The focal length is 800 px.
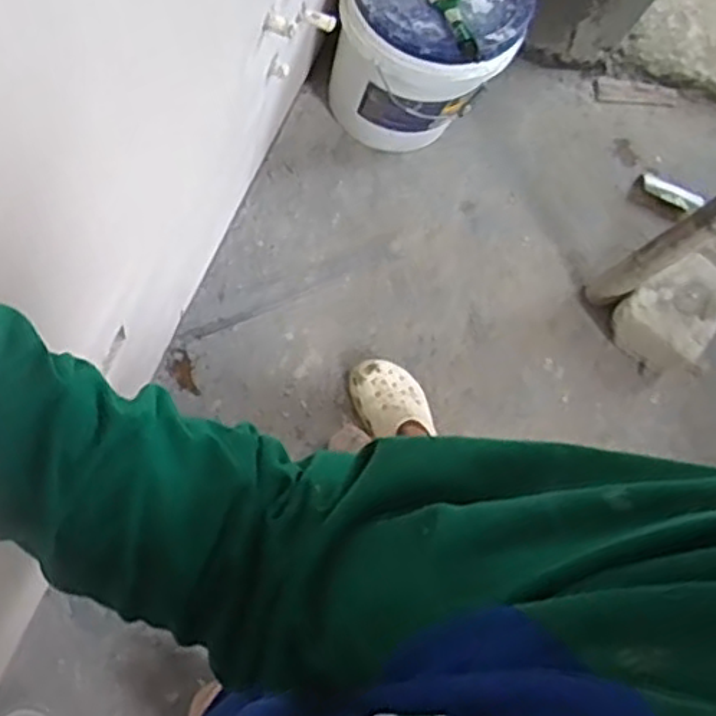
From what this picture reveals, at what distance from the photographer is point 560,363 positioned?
1.684 meters

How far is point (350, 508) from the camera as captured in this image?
34.9 cm

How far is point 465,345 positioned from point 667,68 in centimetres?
87.5

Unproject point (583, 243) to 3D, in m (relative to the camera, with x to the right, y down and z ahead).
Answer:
(0.441, -0.244, 1.731)

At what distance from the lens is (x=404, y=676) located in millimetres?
294

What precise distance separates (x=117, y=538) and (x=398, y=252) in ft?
4.579

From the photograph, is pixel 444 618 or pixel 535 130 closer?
pixel 444 618

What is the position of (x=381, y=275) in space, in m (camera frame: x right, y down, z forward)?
(0.041, -0.174, 1.655)

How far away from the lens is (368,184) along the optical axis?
170.4 cm

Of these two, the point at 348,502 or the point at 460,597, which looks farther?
the point at 348,502

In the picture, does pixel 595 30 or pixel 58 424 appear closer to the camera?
pixel 58 424

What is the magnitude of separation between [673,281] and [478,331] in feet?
1.192

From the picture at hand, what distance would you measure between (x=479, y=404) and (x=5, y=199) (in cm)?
103.8

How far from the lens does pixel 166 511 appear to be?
325mm

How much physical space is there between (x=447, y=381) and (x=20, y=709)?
0.941 m

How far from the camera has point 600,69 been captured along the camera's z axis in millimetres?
1926

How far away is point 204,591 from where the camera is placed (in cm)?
34.7

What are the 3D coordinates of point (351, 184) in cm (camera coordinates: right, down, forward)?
(-1.6, -37.0, 169.0)

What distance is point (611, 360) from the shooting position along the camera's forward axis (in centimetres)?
170.5

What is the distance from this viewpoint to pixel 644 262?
1538 millimetres

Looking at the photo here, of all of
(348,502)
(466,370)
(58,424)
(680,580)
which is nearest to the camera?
(680,580)

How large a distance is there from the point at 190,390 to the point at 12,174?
2.061ft

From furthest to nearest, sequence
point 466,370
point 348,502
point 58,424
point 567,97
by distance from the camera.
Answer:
point 567,97 > point 466,370 > point 348,502 > point 58,424
